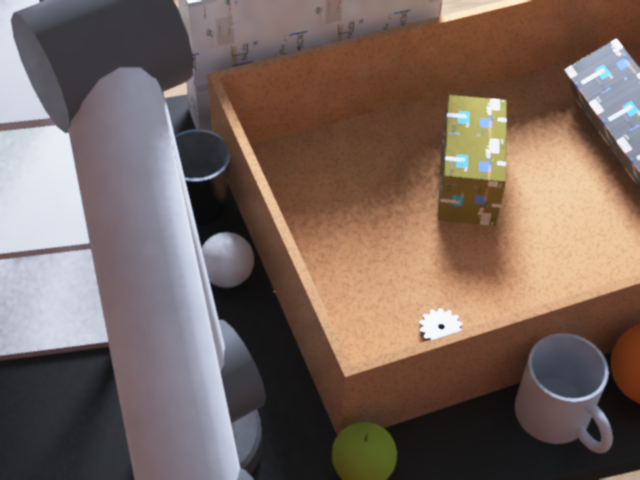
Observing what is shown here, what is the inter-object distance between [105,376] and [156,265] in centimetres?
43.9

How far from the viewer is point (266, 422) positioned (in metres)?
1.092

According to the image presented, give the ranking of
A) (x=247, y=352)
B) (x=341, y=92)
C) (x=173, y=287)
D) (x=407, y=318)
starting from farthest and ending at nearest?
1. (x=341, y=92)
2. (x=407, y=318)
3. (x=247, y=352)
4. (x=173, y=287)

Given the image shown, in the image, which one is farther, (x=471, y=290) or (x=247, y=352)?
(x=471, y=290)

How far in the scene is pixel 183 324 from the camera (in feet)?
2.328

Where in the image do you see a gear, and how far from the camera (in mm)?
(438, 323), 1151 mm

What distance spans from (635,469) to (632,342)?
12.5cm

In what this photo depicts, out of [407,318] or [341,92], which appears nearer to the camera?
[407,318]

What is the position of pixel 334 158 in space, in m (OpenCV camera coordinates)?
(0.017, -0.093, 1.300)

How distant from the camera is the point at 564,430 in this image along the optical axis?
3.491ft

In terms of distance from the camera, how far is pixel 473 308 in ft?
3.857

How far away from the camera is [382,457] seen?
3.340ft

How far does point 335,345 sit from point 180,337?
12.51 inches

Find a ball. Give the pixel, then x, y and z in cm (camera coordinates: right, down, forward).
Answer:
(227,259), at (-9.3, 2.0, 114.7)

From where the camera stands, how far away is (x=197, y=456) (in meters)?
0.691

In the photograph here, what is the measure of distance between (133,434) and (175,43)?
0.836ft

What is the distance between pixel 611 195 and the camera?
4.180 ft

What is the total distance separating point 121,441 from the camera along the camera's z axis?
1.077 meters

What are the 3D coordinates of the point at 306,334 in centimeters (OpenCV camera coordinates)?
(-1.3, 9.1, 109.3)
